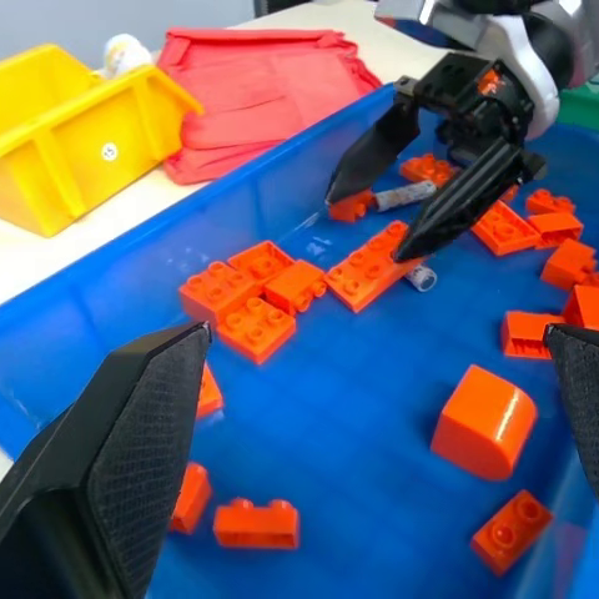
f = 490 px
1. If the rule is 'grab the rounded orange plastic block located at (x=487, y=421) unless it is farther from the camera than the small silvery cylindrical battery located at (x=396, y=194)', should the rounded orange plastic block located at (x=487, y=421) be grabbed?
yes
2. If a robot asked for the rightmost of the rounded orange plastic block located at (x=487, y=421) and the long orange block located at (x=242, y=527) picked the rounded orange plastic block located at (x=487, y=421), did it make a mistake?
no
3. Tap the long orange block located at (x=242, y=527) on its right side, camera view. Does the long orange block located at (x=242, y=527) end up farther or closer, relative to the rounded orange plastic block located at (x=487, y=421)?
farther
4. Suppose the rounded orange plastic block located at (x=487, y=421) and the small silvery cylindrical battery located at (x=396, y=194) were shifted, keeping their distances from the camera, so it looked straight through both. Which would be at the back, the rounded orange plastic block located at (x=487, y=421) or the small silvery cylindrical battery located at (x=396, y=194)?
the small silvery cylindrical battery
5. Reading the image from its top edge downward, does the long orange block located at (x=242, y=527) come before the rounded orange plastic block located at (x=487, y=421)?
no
